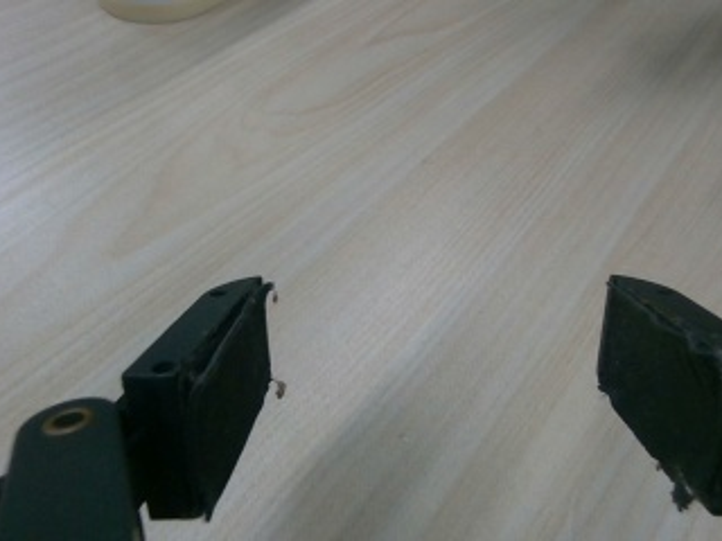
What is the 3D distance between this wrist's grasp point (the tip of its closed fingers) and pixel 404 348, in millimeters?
45

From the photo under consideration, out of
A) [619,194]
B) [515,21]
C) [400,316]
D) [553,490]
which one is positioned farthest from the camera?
[515,21]

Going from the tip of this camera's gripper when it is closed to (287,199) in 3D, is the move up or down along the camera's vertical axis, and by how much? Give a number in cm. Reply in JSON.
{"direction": "up", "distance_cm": 3.3}

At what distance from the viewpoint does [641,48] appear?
0.813 feet

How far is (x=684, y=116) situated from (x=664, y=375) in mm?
200

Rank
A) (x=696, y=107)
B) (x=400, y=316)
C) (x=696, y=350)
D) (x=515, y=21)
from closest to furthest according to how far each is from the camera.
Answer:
(x=696, y=350), (x=400, y=316), (x=696, y=107), (x=515, y=21)

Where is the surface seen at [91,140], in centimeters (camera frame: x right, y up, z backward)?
(-10.7, 5.2, -20.2)

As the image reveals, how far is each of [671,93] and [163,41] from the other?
24.8 centimetres

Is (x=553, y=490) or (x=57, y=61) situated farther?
(x=57, y=61)

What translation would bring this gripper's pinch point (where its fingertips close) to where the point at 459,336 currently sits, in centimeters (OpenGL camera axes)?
(1.3, -1.5, -4.3)

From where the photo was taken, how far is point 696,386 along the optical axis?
0.067 meters

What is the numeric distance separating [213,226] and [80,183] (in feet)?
0.183

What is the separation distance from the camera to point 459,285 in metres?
0.165

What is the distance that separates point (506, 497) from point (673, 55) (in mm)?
246

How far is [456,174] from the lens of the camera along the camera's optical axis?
0.194 m

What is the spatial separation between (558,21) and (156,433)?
0.284 meters

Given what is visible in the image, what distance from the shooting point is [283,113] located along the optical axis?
0.213 metres

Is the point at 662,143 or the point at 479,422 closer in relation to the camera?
the point at 479,422

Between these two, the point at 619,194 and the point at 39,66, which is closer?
the point at 619,194

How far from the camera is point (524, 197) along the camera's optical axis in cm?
18.8

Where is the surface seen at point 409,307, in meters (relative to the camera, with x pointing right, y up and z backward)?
(0.016, -0.012, -0.160)

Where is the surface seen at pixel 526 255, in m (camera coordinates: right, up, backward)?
(0.060, 0.005, -0.173)

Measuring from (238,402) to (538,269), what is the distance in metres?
0.123

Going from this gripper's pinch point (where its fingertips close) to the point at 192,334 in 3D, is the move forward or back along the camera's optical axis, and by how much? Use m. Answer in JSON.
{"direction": "back", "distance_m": 0.037}

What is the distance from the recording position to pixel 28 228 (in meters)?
0.176

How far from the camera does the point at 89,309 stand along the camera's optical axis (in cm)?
15.8

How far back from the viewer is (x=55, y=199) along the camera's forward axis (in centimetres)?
18.4
